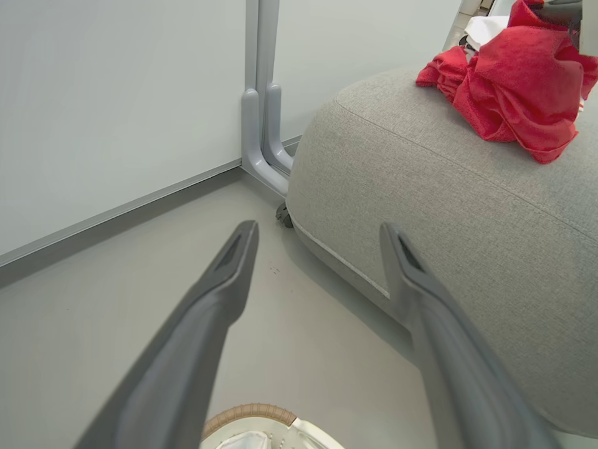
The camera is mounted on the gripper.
[request] From where this photo was taken, how far away is pixel 268,132?
[reply] 71.5 centimetres
[request] Is it the case that pixel 350,422 lies farther from the camera than pixel 457,346? (Y/N)
[reply] Y
[request] How much is the distance from pixel 373,130 to pixel 393,41?
[reply] 72.5 centimetres
[request] Which of pixel 393,41 and pixel 367,302 is at the greater distance from the camera?
[reply] pixel 393,41
[request] Can you tell me whether pixel 373,130 or pixel 248,103 is closer to the camera?
[reply] pixel 373,130
[request] Estimate the real-world distance between pixel 248,103 and pixel 268,132.
[reply] 10.2 centimetres
[request] What's the straight distance from pixel 350,422 over to pixel 457,346?
[reply] 44.8 centimetres
